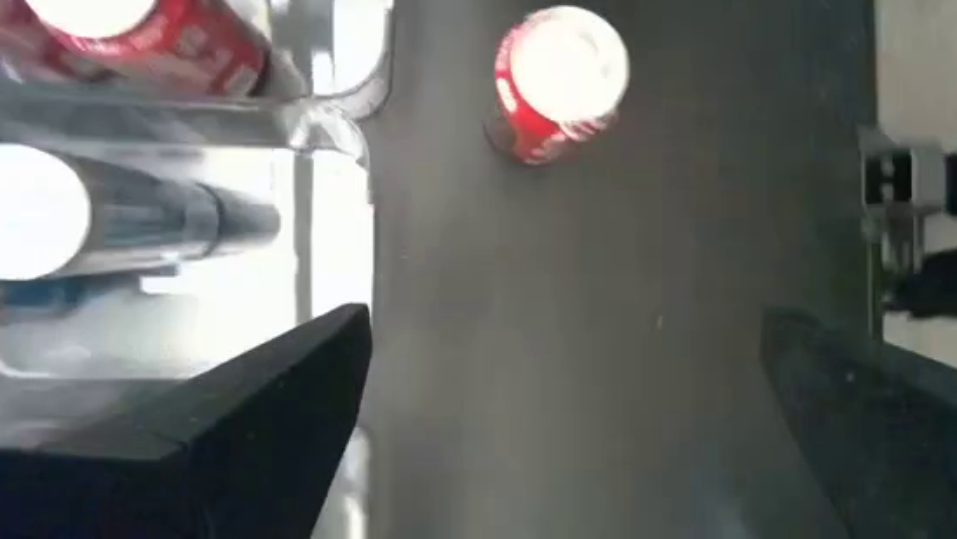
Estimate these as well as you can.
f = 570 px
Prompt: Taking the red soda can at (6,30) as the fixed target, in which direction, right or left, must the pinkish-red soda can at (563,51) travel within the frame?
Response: left

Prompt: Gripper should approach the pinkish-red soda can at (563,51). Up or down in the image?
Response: up

